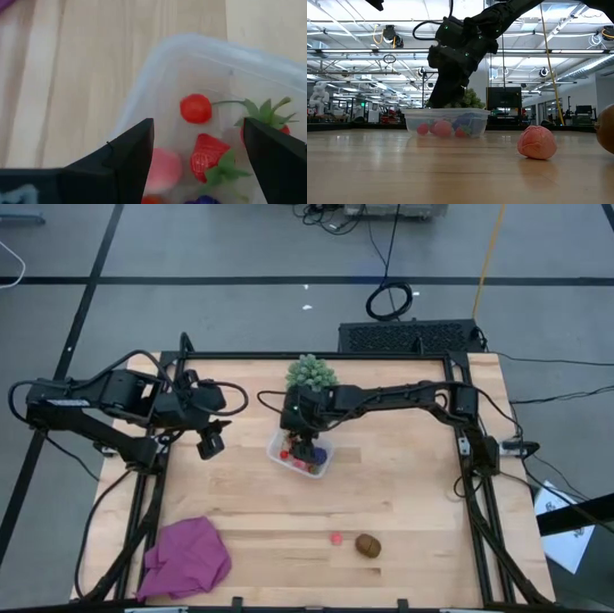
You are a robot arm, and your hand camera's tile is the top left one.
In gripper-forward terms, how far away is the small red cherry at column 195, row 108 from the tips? Approximately 4.5 centimetres.
